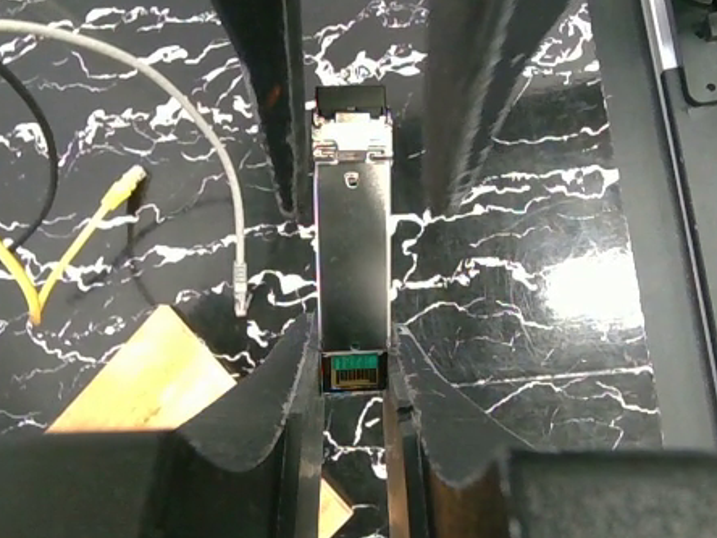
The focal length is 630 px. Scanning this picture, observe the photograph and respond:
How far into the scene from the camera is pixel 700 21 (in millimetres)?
440

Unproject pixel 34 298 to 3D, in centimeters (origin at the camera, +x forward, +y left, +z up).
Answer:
(36.6, 18.8, -1.7)

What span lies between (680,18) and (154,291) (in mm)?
458

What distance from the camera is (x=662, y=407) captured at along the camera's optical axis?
428 millimetres

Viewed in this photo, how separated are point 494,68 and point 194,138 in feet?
1.580

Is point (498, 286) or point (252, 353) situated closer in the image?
point (498, 286)

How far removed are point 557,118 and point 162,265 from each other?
33.8 centimetres

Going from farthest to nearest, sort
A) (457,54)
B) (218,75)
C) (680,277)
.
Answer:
(218,75)
(680,277)
(457,54)

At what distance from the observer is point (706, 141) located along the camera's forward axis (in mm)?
436

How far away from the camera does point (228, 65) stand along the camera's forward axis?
538 mm

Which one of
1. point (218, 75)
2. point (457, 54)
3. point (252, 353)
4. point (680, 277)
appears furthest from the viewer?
point (218, 75)

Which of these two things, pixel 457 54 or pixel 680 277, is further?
pixel 680 277

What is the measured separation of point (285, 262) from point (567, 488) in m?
0.475

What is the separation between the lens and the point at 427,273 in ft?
1.561

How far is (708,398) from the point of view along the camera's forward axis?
422 millimetres

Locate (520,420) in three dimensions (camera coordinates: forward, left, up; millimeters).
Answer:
(447, -115, -108)

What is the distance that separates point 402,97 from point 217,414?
1.442ft

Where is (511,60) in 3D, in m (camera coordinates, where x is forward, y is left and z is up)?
(0.091, -0.022, 0.030)

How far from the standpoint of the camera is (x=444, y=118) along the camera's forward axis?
10.4cm

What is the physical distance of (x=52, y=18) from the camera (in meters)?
0.590

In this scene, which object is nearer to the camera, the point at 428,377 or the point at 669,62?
the point at 428,377

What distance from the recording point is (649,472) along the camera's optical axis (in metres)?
0.033

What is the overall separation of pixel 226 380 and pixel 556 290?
259 mm
